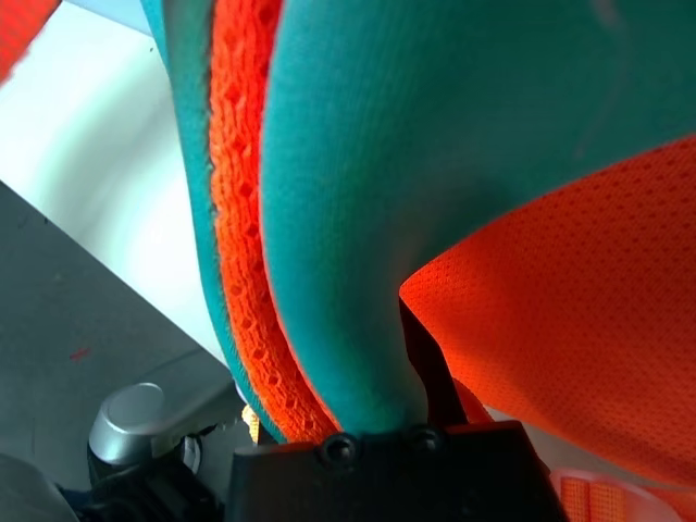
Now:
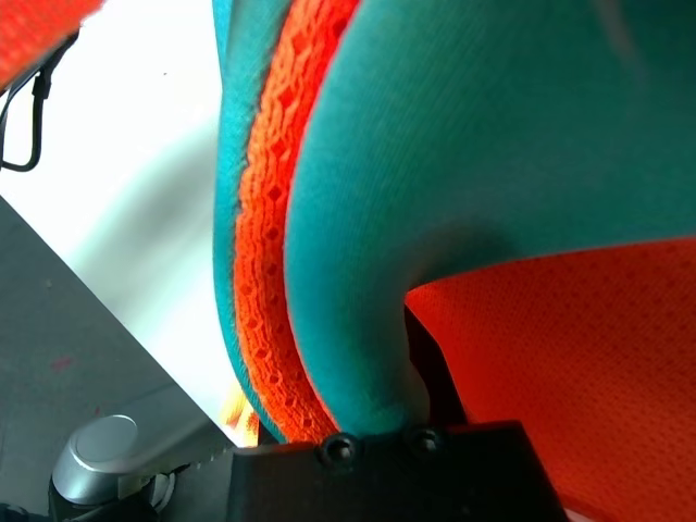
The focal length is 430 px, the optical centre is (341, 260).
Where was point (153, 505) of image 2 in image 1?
[186, 463]
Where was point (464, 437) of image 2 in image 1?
on the gripper
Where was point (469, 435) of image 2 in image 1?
on the gripper
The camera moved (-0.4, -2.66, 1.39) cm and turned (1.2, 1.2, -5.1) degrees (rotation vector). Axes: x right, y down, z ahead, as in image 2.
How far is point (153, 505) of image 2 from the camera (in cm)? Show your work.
Same point in image 1: (186, 463)
Lens distortion: small
Without the rotation = (186, 463) rotated by (-1.2, -1.2, 5.1) degrees = (156, 461)
Parallax in y = 461 − 505 = -44 px
Pixels from centre = 461 − 260 = 201 px
Depth = (focal length × move down − pixels from centre × move ahead) ÷ parallax = (430 × (-2.66) − 201 × 1.39) ÷ (-44) = (-1143.8 − 279.39) ÷ (-44) = -1423.19 ÷ (-44) = 32.3 cm
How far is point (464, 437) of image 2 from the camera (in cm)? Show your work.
Same point in image 1: it moves with the camera, so can't triangulate
Estimated depth ≈ 6.9 cm
